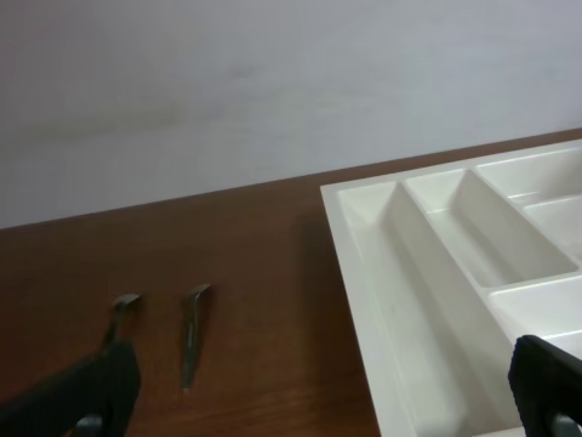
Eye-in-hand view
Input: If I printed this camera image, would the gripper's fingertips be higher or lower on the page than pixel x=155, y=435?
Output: higher
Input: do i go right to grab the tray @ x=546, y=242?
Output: yes
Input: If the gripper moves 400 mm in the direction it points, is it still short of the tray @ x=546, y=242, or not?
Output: no
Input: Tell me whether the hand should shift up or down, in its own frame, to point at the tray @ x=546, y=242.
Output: down
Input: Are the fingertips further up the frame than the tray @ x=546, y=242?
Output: no
